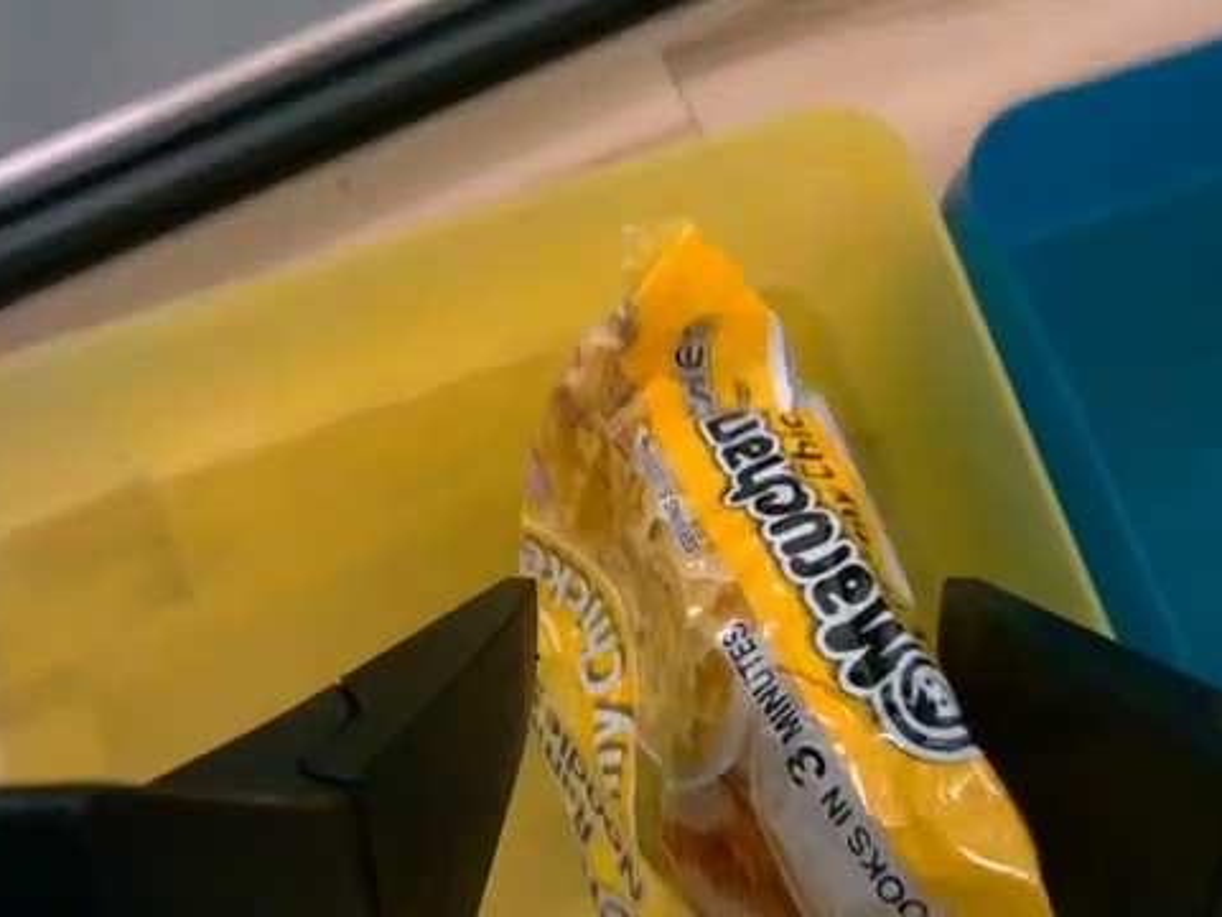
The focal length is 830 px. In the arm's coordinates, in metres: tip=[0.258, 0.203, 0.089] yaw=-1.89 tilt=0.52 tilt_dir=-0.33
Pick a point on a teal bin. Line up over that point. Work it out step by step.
Teal bin: pixel (1213, 207)
Spot straight below the gripper: (708, 611)
Offset right in the picture ≈ 0.143 m
Offset up in the picture ≈ 0.113 m
Picture right, in the arm's axes = (cos(yaw), sin(yaw)) = (cos(-1.89), sin(-1.89)) = (-0.314, -0.949)
Picture up, in the arm's axes = (-sin(yaw), cos(yaw)) = (0.949, -0.314)
Move = offset right × picture right + offset up × picture up = 0.143 × (-0.314, -0.949) + 0.113 × (0.949, -0.314) = (0.062, -0.171) m
Goal = tip + move = (0.258, 0.203) + (0.062, -0.171) = (0.320, 0.032) m
Distance to move = √(0.062² + (-0.171)²) = 0.182 m
Lined up to begin with (within 0.02 m)? 0.182 ≥ 0.02, so no
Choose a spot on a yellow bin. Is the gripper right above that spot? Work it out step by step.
Yellow bin: pixel (179, 508)
Spot straight below the gripper: (708, 611)
Offset right in the picture ≈ -0.140 m
Offset up in the picture ≈ 0.026 m
Picture right, in the arm's axes = (cos(yaw), sin(yaw)) = (cos(-1.89), sin(-1.89)) = (-0.314, -0.949)
Picture up, in the arm's axes = (-sin(yaw), cos(yaw)) = (0.949, -0.314)
Move = offset right × picture right + offset up × picture up = -0.140 × (-0.314, -0.949) + 0.026 × (0.949, -0.314) = (0.069, 0.125) m
Goal = tip + move = (0.258, 0.203) + (0.069, 0.125) = (0.327, 0.328) m
Distance to move = √(0.069² + 0.125²) = 0.143 m
Lined up (within 0.02 m)? 0.143 ≥ 0.02, so no
